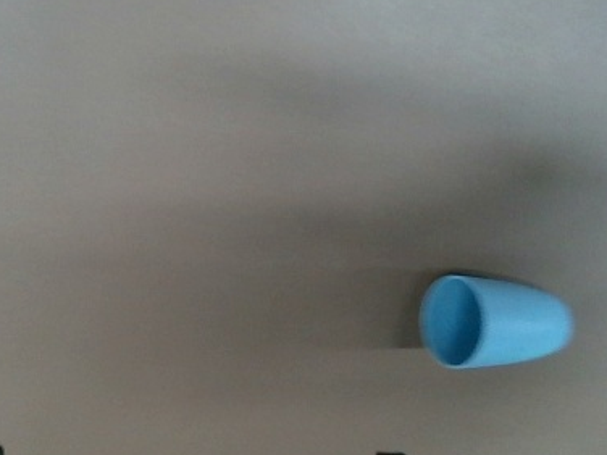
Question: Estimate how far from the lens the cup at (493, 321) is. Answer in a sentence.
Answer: The cup at (493, 321) lies at roughly 504 mm from the camera.

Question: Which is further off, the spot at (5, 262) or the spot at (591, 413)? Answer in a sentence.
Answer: Between the spot at (5, 262) and the spot at (591, 413), the object deeper in the scene is the spot at (591, 413).

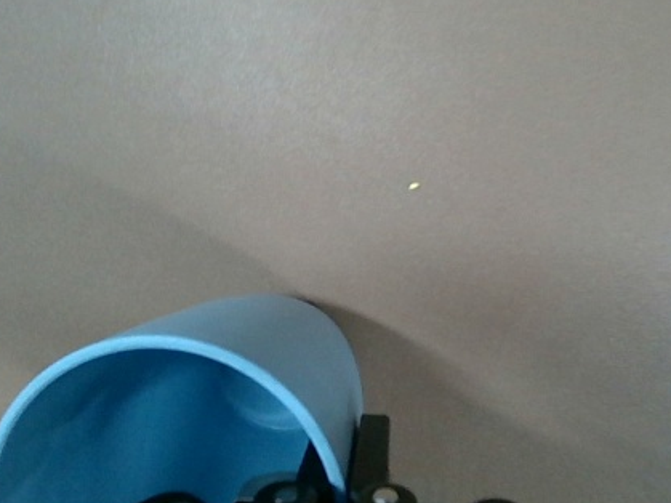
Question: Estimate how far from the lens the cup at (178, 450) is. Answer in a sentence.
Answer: The cup at (178, 450) lies at roughly 200 mm from the camera.

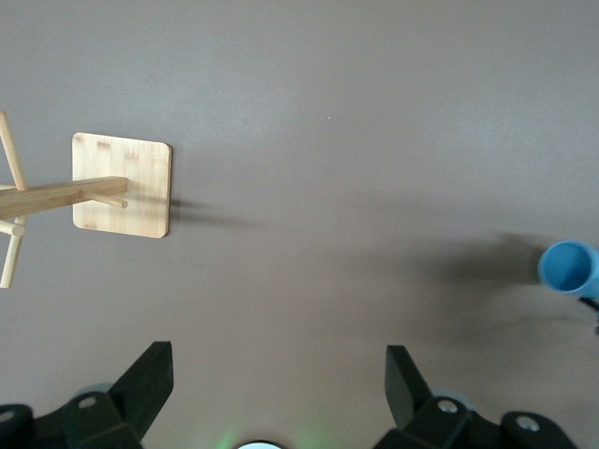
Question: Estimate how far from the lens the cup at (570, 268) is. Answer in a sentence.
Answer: The cup at (570, 268) lies at roughly 551 mm from the camera.

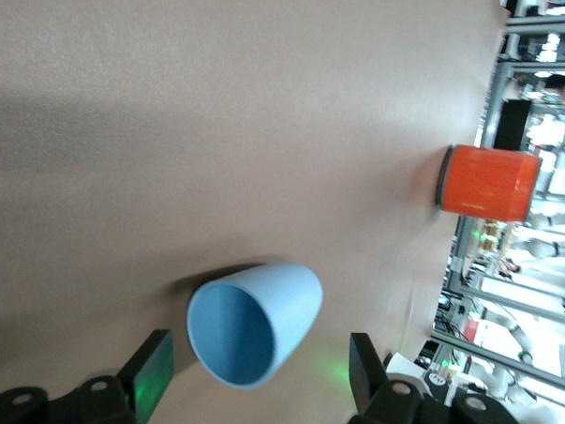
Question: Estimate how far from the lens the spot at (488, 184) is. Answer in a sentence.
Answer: The spot at (488, 184) lies at roughly 842 mm from the camera.

